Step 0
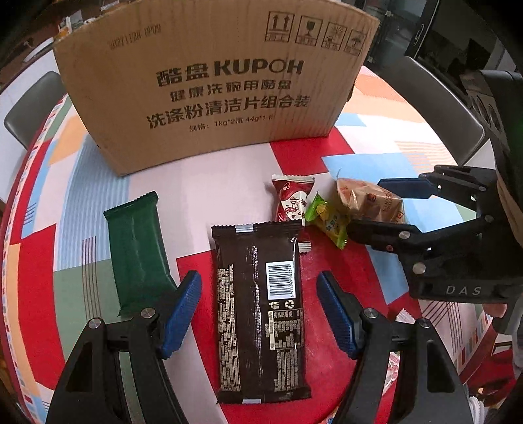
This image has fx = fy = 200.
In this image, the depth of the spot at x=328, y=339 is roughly 5 inches.
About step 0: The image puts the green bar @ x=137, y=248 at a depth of 5 inches.
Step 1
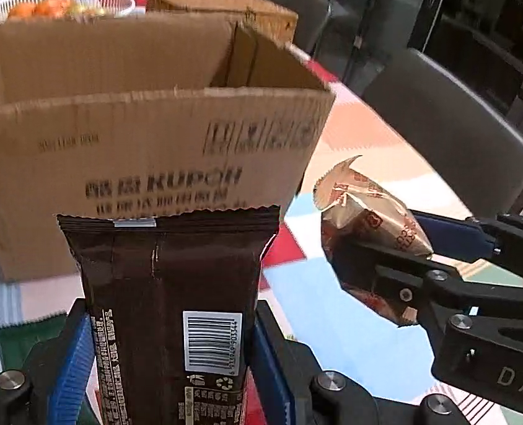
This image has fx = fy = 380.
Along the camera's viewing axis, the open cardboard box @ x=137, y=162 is 8 inches out.
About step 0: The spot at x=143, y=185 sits 6 inches from the camera.
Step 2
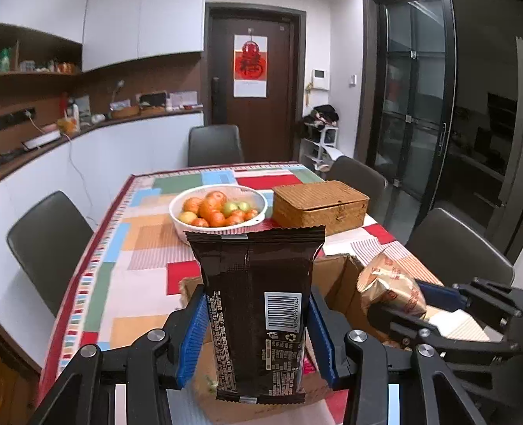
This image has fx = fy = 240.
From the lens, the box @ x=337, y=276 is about 13 inches away.
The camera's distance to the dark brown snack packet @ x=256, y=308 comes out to 4 inches.
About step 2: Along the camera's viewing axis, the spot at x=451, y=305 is 5 inches out.
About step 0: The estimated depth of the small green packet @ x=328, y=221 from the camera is 6 inches.
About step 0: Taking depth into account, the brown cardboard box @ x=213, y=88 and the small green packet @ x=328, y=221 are 5 inches apart.
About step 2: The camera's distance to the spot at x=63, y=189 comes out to 40 inches.
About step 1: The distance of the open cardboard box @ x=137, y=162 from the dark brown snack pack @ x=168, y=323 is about 5 inches.
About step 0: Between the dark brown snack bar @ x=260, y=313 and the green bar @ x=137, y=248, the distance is 4 inches.
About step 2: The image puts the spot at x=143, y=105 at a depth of 68 inches.
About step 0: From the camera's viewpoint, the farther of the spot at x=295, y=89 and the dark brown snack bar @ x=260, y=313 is the spot at x=295, y=89.
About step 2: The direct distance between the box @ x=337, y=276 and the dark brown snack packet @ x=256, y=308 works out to 10 inches.
